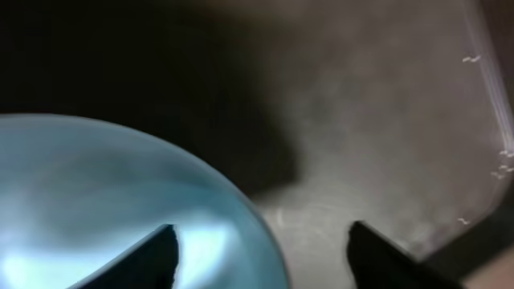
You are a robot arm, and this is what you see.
Getting the fingertips onto the light blue bowl near (100, 183) requires moving 0.058 meters to the left, 0.017 meters up and 0.009 meters forward.
